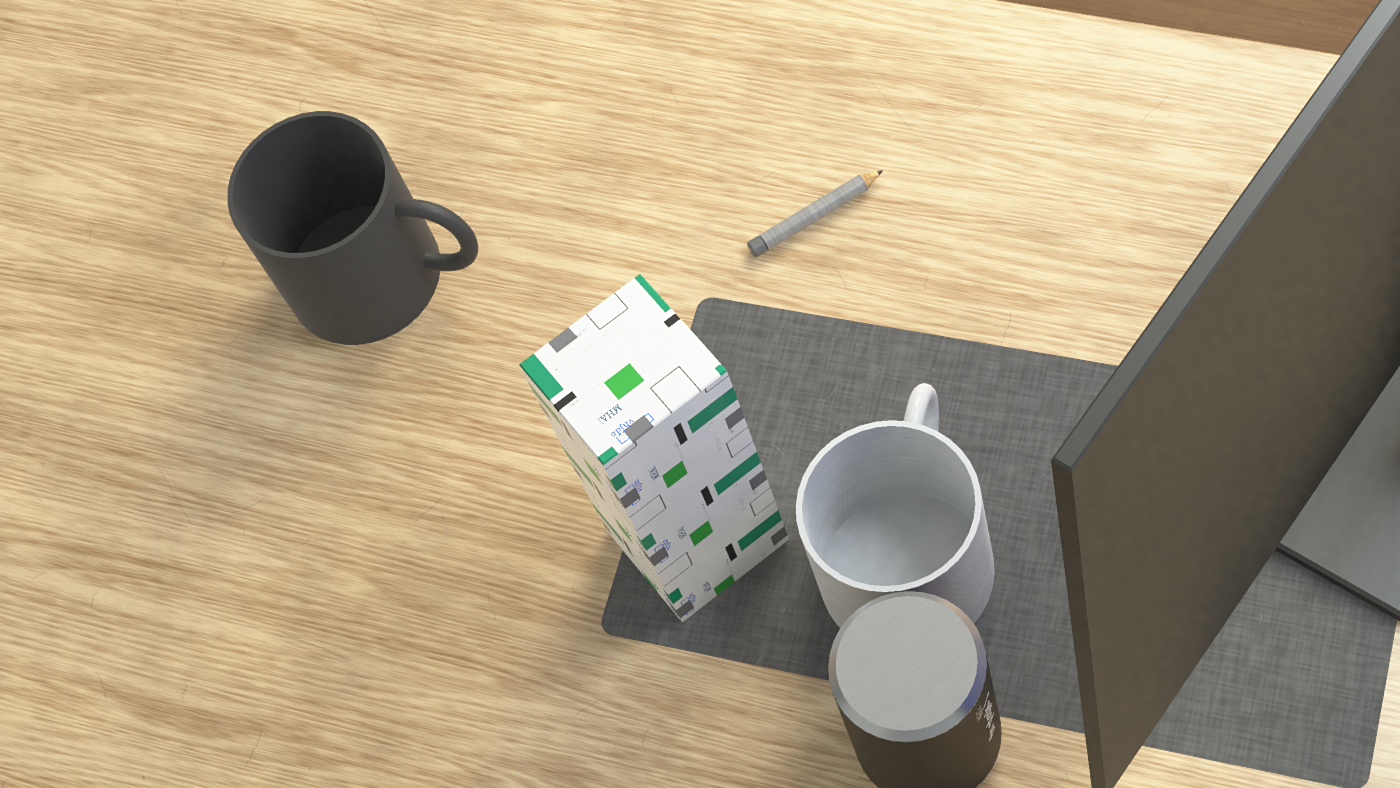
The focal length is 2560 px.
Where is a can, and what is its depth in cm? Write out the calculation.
Location: (916, 693)
Edge pixels: (839, 710), (991, 678)
Size in the image = √((991 - 839)² + (710 - 678)²) = 155 px
True size ≈ 7.2 cm
Distance = focal length × true size / size in the image = 2560 × 7.2 / 155 = 118.9 cm
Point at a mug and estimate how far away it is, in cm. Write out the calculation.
Location: (896, 515)
Edge pixels: (807, 553), (980, 491)
Size in the image = √((980 - 807)² + (553 - 491)²) = 184 px
True size ≈ 9.4 cm
Distance = focal length × true size / size in the image = 2560 × 9.4 / 184 = 130.8 cm
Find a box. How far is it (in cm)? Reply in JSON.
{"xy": [658, 445], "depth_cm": 117.9}
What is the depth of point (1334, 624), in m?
1.277
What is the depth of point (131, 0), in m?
1.581
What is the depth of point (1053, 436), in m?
1.348
